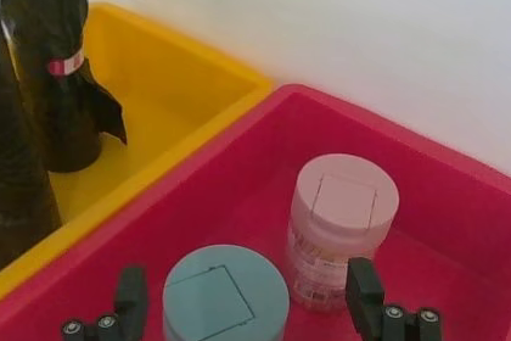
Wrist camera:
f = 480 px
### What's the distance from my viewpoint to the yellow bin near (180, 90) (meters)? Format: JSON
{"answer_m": 0.369}

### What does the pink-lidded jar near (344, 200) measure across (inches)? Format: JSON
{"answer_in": 1.7}

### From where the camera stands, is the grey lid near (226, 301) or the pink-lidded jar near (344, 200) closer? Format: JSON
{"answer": "grey lid"}

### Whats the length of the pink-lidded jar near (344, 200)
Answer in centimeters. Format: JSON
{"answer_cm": 8.8}

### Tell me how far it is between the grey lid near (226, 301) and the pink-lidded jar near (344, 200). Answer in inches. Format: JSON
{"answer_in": 3.1}

